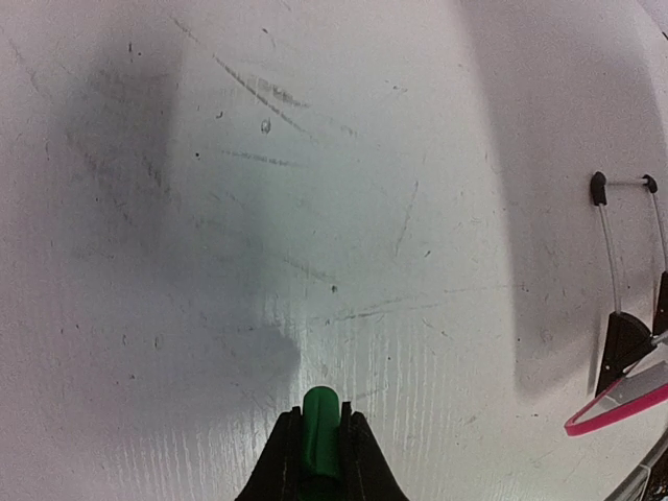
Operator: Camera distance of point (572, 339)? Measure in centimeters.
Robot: 19.2
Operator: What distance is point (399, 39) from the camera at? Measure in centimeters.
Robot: 14.8
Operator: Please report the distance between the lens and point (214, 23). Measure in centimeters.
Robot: 11.9
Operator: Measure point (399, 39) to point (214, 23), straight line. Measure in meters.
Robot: 0.085
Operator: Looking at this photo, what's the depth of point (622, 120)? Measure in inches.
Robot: 9.3
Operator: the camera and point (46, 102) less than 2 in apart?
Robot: No.
